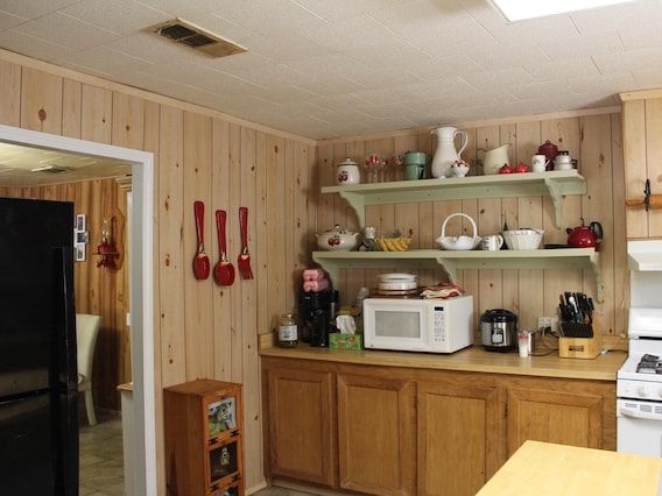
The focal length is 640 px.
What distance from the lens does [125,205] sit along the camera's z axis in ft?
18.5

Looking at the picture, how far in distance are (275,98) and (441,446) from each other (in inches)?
78.4

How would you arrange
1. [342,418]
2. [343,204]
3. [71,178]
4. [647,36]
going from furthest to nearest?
[71,178] > [343,204] > [342,418] > [647,36]

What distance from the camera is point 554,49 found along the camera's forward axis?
2.53 metres

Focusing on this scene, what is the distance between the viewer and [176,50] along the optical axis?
8.31ft

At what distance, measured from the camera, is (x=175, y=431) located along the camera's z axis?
10.4 feet

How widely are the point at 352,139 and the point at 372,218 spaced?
1.79 feet

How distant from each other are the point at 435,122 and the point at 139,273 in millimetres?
1941

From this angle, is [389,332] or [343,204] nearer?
[389,332]

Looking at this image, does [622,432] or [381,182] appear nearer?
[622,432]

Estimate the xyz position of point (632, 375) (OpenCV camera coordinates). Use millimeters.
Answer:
(1328, 563, 2801)

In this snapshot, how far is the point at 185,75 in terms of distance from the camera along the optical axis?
2863mm

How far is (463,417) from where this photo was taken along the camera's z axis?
327 cm

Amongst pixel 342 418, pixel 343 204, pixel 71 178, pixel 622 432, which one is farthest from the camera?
pixel 71 178

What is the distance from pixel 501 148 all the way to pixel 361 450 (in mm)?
1870

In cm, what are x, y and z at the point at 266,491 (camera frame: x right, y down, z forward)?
(-38, 145, 383)

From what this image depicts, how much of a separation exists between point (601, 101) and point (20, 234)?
9.41 feet

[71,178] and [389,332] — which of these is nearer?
[389,332]

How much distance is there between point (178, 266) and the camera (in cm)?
331

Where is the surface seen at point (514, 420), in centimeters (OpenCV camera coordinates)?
(90, 85, 314)

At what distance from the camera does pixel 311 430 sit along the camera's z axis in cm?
373

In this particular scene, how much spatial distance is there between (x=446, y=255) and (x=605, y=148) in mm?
1041

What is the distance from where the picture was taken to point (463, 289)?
3882 mm
